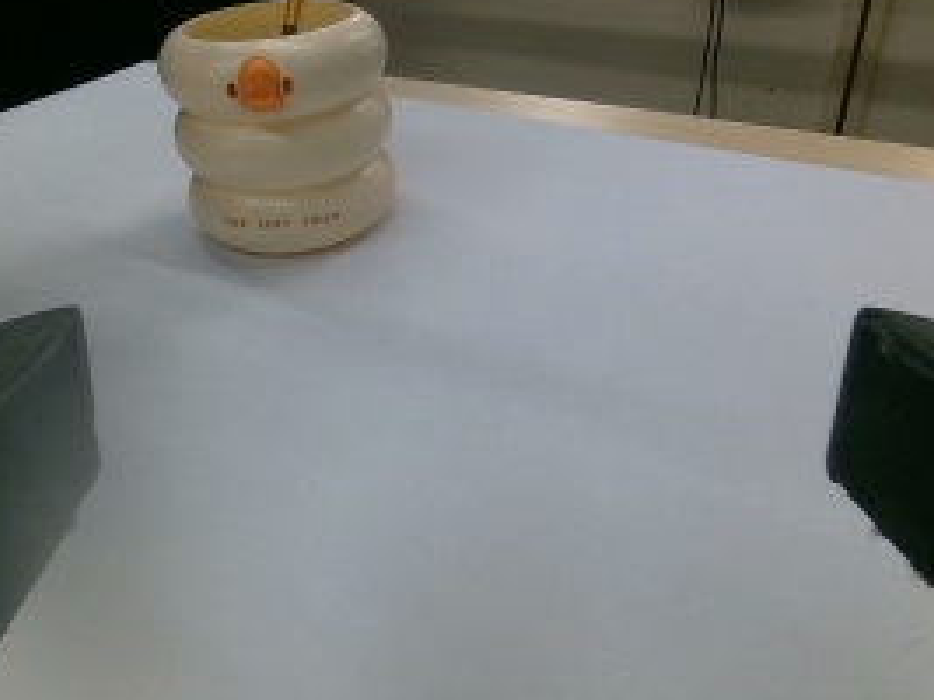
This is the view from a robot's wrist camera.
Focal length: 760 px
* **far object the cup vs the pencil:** The pencil.
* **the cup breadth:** 9.5 centimeters.
